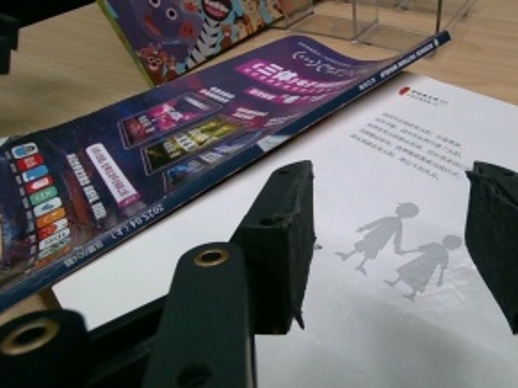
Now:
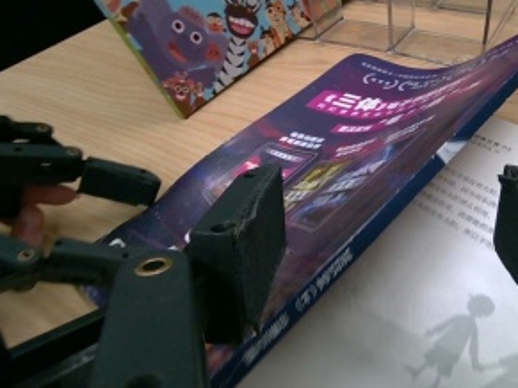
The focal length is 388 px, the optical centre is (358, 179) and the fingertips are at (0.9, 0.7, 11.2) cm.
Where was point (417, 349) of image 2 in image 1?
[348, 241]
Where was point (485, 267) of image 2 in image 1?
[415, 184]
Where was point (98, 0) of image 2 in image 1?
out of view
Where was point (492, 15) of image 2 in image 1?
[442, 17]
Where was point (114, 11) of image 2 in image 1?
out of view
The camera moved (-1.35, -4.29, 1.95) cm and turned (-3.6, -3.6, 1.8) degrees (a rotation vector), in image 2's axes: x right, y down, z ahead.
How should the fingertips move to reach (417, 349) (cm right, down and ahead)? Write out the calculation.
Same point in image 1: (348, 241)
Lens distortion: small
Corrected for the turn = (348, 241) rotated by (3.6, 3.6, -1.8) degrees = (374, 216)
Shift in y = 216 − 349 = -133 px
Pixels from centre = 216 − 179 = 37 px
Depth = (focal length × move down − pixels from centre × move ahead) / shift = (388 × (-4.29) − 37 × 1.95) / (-133) = (-1664.52 − 72.15) / (-133) = -1736.67 / (-133) = 13.1 cm
Right of the camera = (x − centre x) × depth / focal length = (417 − 358) × 13.1 / 388 = 2.0 cm
Down from the camera = (y − centre y) × depth / focal length = (349 − 179) × 13.1 / 388 = 5.7 cm
From the fingertips = (right, down, depth) − fingertips = (2.0, 5.7, 13.1) − (0.9, 0.7, 11.2) = (1.1, 5.0, 1.9) cm
Between the fingers? no
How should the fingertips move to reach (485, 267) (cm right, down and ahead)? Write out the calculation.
Same point in image 1: (415, 184)
Lens distortion: small
Corrected for the turn = (415, 184) rotated by (3.6, 3.6, -1.8) degrees = (440, 157)
Shift in y = 157 − 267 = -110 px
Pixels from centre = 157 − 179 = -22 px
Depth = (focal length × move down − pixels from centre × move ahead) / shift = (388 × (-4.29) − (-22) × 1.95) / (-110) = (-1664.52 − (-42.9)) / (-110) = -1621.62 / (-110) = 14.7 cm
Right of the camera = (x − centre x) × depth / focal length = (485 − 358) × 14.7 / 388 = 4.8 cm
Down from the camera = (y − centre y) × depth / focal length = (267 − 179) × 14.7 / 388 = 3.3 cm
From the fingertips = (right, down, depth) − fingertips = (4.8, 3.3, 14.7) − (0.9, 0.7, 11.2) = (3.9, 2.6, 3.5) cm
Between the fingers? no
